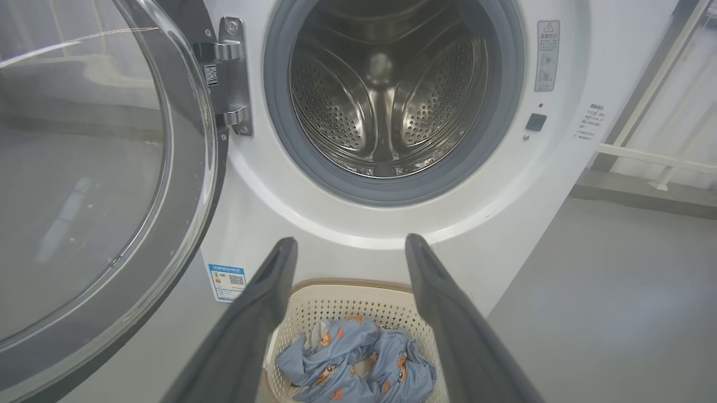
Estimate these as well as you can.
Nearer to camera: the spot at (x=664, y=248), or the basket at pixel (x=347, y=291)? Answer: the basket at pixel (x=347, y=291)
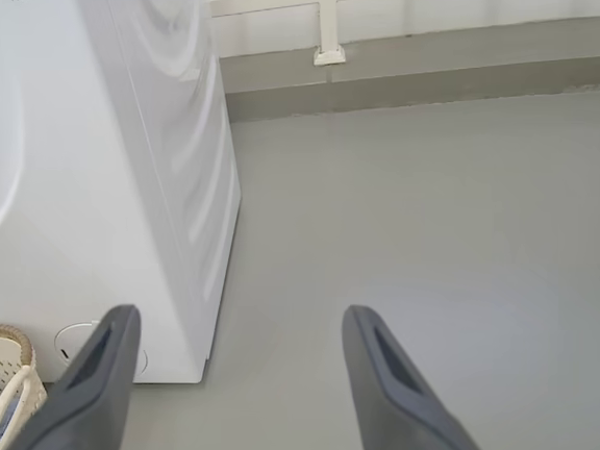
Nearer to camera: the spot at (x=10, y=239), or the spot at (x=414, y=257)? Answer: the spot at (x=10, y=239)
